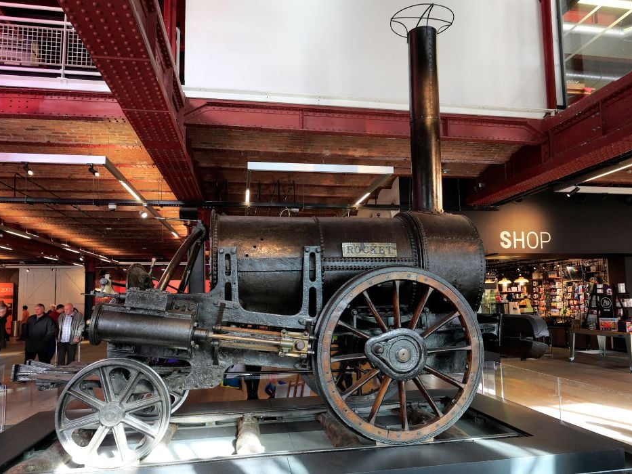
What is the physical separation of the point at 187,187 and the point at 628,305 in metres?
10.2

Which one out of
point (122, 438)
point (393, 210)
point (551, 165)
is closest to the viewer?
point (122, 438)

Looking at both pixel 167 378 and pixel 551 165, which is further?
pixel 551 165

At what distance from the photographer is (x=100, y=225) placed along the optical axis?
1473 centimetres

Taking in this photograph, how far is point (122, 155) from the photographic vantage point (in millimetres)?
8623

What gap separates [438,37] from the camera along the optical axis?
315 inches

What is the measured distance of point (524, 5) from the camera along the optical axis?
27.3 ft

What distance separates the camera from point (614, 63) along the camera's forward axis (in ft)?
22.4

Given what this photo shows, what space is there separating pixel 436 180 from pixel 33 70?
5205 mm

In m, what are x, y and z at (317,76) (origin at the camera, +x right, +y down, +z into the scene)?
(0.02, -2.55, 7.63)

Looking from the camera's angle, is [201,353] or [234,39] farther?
[234,39]

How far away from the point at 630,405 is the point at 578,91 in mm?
5839

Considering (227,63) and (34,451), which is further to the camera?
(227,63)

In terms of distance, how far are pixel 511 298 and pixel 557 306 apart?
5.93 ft

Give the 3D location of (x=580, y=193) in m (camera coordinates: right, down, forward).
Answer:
(5.96, -0.98, 10.69)

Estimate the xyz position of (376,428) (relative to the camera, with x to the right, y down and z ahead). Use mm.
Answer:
(409, 1301, 3238)

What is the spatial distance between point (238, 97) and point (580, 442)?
6.15 metres

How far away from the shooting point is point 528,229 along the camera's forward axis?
10555 millimetres

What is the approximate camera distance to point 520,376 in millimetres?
5166

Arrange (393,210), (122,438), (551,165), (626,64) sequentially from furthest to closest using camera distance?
(393,210) → (551,165) → (626,64) → (122,438)

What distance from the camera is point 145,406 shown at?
3244 millimetres

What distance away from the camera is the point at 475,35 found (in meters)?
8.14

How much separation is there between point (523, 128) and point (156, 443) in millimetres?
7320
